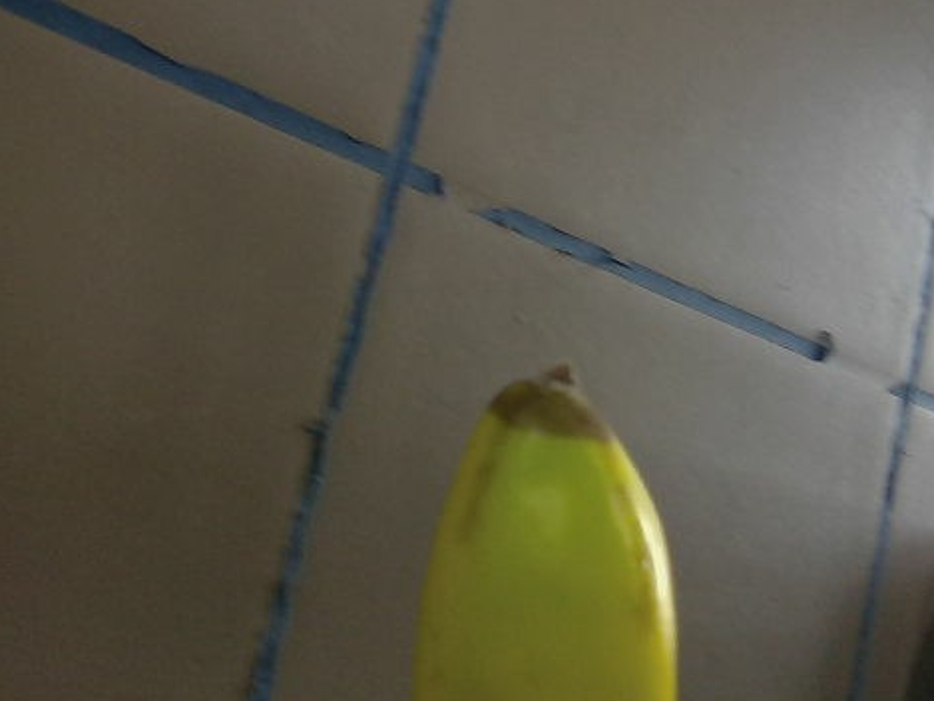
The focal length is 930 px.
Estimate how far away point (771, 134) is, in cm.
42.8
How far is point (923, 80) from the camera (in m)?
0.474
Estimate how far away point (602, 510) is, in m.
0.124
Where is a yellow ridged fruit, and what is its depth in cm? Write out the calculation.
Location: (546, 640)
Endpoints: (433, 553), (666, 553)
Size in the image = 666 − 433 = 233 px
Actual size ≈ 3.3 cm
Depth = focal length × actual size ÷ size in the image = 930 × 3.3 ÷ 233 = 13.2 cm
